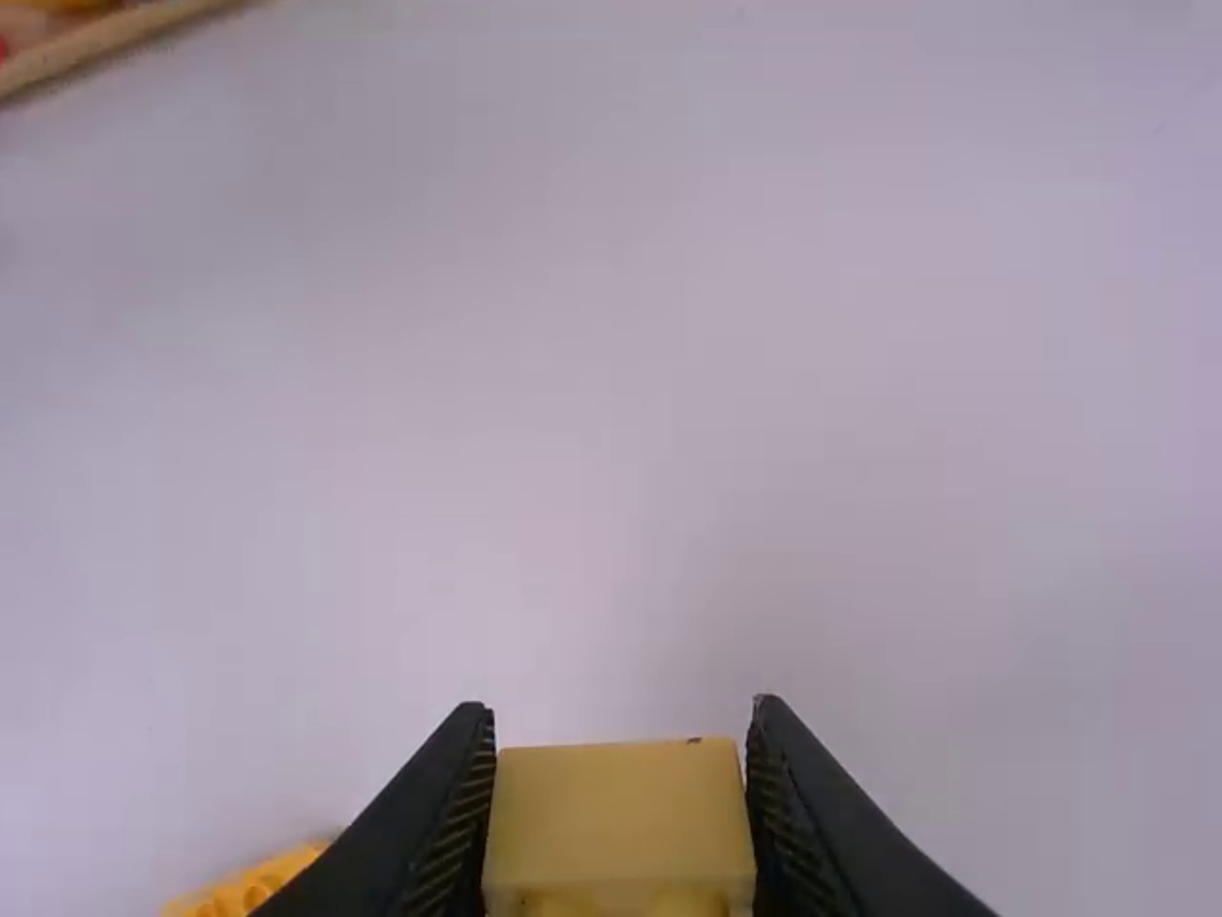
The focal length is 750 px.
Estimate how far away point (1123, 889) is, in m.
0.195
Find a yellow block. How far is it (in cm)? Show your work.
Pixel: (621, 812)
Edge pixels: (489, 826), (749, 826)
Span in the image = 749 - 489 = 260 px
Physical span ≈ 3.0 cm
Depth = focal length · physical span / span in the image = 750 · 3.0 / 260 = 8.7 cm
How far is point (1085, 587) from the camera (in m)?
0.214
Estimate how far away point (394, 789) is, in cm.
7.0
